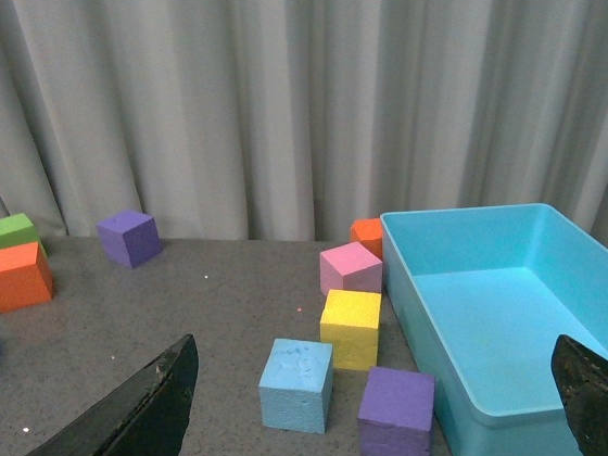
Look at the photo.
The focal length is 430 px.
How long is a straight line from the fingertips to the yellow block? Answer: 0.352 m
